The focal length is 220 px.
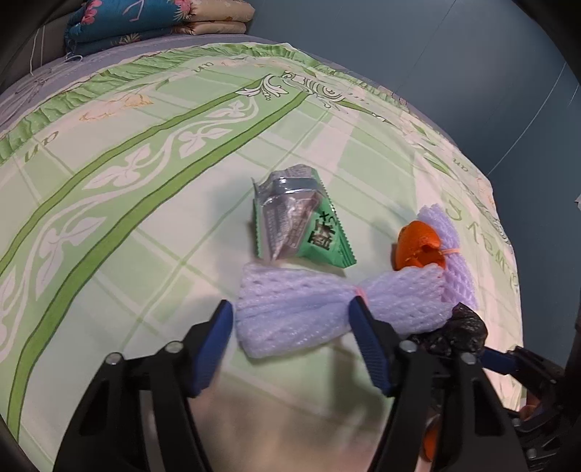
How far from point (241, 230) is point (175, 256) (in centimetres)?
5.1

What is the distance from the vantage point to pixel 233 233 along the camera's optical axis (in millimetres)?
151

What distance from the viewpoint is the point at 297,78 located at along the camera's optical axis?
406mm

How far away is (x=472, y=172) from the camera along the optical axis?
0.515 meters

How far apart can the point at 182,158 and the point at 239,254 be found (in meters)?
0.113

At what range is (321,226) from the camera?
14.1 cm

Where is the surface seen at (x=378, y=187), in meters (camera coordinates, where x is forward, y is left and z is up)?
(0.252, -0.108, 0.073)

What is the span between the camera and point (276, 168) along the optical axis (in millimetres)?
209

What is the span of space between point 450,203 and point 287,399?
38.7 cm

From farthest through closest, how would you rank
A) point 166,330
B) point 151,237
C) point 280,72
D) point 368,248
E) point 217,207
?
point 280,72 > point 368,248 > point 217,207 > point 151,237 > point 166,330

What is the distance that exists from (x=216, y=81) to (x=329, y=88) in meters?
0.292

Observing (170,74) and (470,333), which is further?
(170,74)

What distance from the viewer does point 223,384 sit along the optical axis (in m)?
0.095

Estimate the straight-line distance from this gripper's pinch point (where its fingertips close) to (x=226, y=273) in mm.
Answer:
43

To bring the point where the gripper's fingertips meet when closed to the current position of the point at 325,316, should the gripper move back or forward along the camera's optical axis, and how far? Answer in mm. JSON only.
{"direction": "back", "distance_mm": 20}

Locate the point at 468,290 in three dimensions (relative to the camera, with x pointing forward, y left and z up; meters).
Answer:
(0.168, -0.179, -0.043)

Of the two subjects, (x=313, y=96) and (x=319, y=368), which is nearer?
(x=319, y=368)

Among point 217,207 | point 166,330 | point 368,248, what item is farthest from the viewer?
point 368,248

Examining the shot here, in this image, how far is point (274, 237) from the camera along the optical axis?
0.390 ft

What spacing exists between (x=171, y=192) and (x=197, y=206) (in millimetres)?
25

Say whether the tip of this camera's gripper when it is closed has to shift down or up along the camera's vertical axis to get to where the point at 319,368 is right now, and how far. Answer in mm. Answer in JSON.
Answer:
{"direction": "down", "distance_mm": 37}

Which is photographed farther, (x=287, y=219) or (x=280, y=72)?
(x=280, y=72)

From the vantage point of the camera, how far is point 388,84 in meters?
1.060

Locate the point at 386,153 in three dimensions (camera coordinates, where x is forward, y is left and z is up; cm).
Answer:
(31.6, -15.6, 15.1)

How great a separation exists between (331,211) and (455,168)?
589 mm

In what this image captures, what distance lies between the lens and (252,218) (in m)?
0.165

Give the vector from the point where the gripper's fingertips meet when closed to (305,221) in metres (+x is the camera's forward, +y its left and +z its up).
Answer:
(0.002, -0.009, 0.050)
